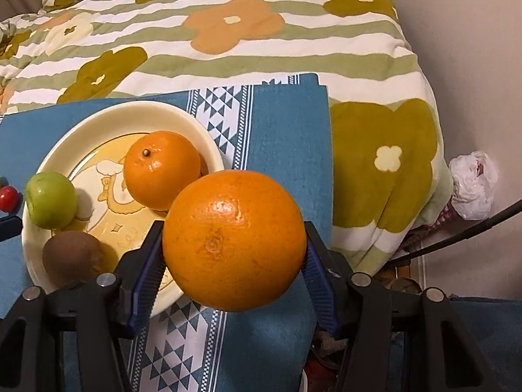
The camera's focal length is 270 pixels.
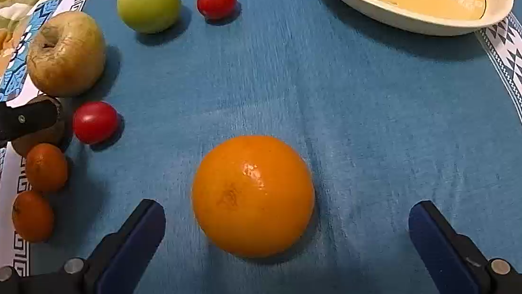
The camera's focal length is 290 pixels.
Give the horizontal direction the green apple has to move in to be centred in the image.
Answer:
right
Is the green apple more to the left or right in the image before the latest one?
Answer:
left
